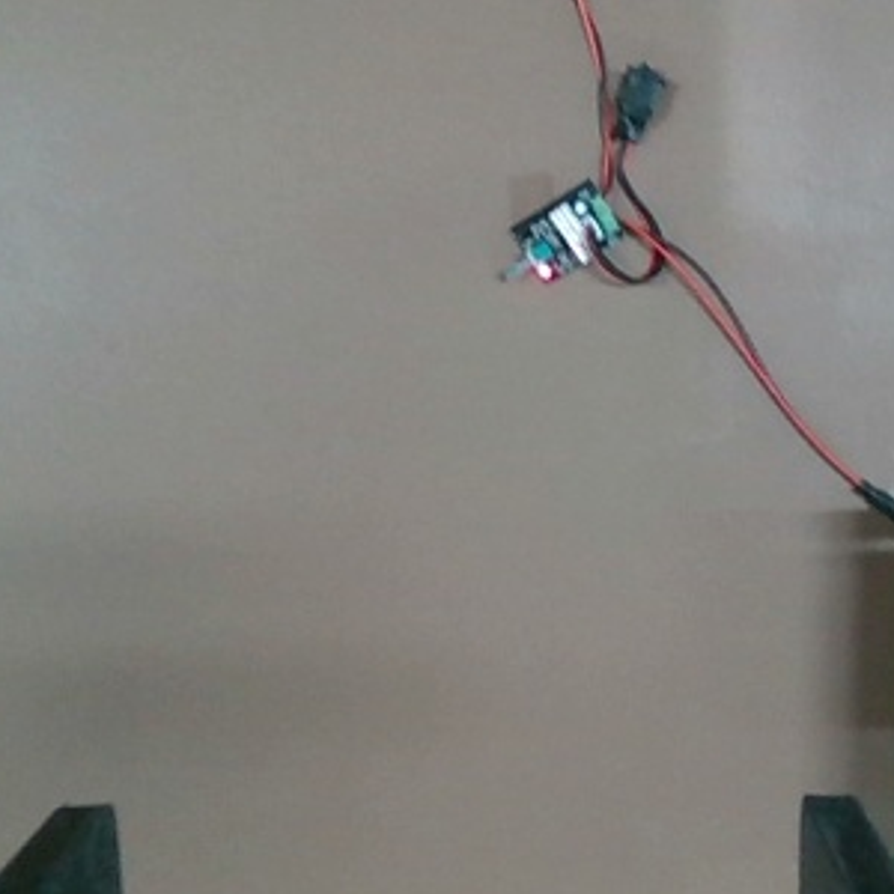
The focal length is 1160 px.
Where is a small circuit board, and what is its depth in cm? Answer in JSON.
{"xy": [573, 227], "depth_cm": 59.9}
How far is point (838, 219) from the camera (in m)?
0.608
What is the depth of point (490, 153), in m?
0.607
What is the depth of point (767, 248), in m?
0.609
